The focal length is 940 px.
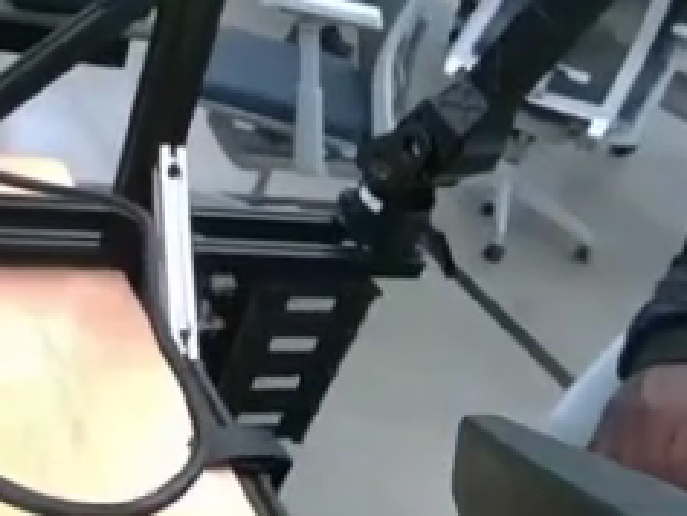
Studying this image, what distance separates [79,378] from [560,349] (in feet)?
7.422

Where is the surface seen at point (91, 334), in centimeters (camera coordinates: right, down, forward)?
(-16.9, 5.2, 61.2)

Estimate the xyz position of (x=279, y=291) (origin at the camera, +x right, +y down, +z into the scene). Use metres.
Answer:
(-0.055, 0.027, 0.779)

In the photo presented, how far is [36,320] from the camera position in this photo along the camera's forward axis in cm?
60.1

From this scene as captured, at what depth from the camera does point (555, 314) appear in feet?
9.485

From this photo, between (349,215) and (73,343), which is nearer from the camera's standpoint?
(73,343)

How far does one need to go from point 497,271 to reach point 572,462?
294.4 centimetres

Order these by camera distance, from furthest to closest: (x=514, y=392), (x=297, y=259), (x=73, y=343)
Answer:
(x=514, y=392) > (x=297, y=259) > (x=73, y=343)

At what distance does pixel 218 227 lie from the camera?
771mm

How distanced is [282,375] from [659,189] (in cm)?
364.0

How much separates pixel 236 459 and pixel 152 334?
12.8 centimetres

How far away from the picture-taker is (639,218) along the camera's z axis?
3824 millimetres

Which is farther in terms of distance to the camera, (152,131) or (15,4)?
(15,4)

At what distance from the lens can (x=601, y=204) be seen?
3.847 m

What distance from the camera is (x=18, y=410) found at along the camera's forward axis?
0.520 m

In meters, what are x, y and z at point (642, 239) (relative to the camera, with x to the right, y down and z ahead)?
(1.015, -0.063, 3.650)

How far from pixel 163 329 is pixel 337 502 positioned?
1275mm

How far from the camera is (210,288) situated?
29.63 inches

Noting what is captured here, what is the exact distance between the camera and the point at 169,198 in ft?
2.143

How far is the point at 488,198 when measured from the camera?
3.333 m

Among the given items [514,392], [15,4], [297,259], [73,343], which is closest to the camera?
[73,343]

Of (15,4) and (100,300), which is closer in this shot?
(100,300)

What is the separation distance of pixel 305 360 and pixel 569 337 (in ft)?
6.759
